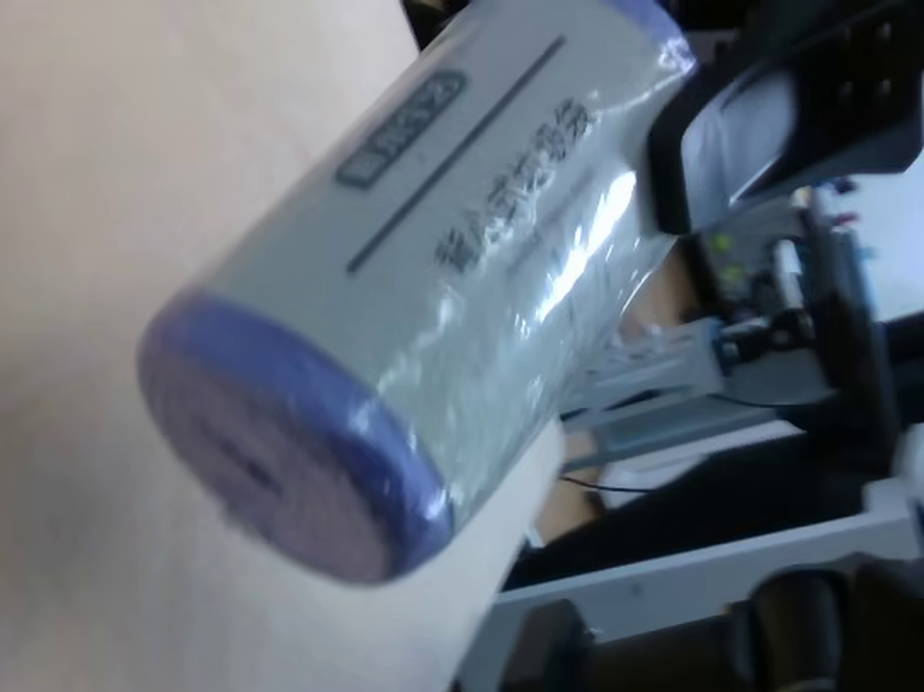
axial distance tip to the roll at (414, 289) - 7 centimetres.
